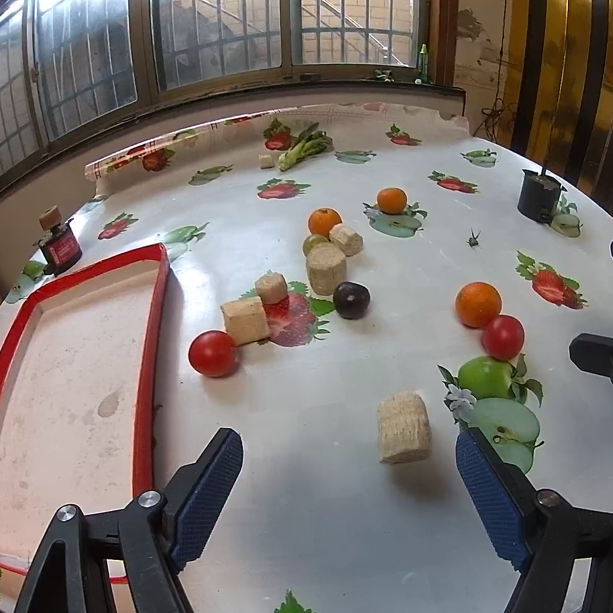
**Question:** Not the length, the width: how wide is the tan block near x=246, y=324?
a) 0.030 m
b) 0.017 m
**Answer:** a

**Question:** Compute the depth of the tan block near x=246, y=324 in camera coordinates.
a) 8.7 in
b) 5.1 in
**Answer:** a

